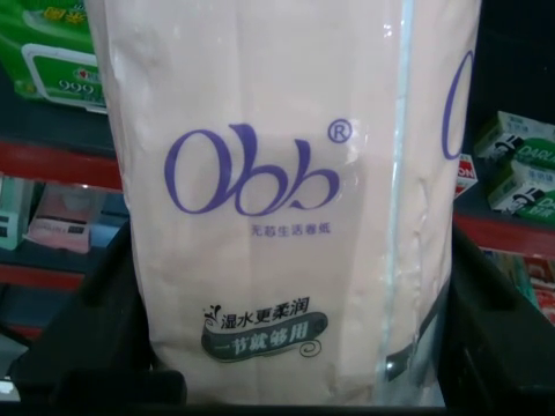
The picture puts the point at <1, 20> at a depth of 29.9 centimetres.
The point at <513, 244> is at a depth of 46.7 centimetres.
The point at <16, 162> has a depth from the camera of 36.8 centimetres.
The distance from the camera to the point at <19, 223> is 67.7 centimetres.
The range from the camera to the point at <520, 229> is 45.4 centimetres.
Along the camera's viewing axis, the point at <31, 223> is 69.6 centimetres out.
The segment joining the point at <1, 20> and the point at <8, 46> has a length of 2.5 centimetres.
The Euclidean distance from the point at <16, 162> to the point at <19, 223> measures 38.6 centimetres.
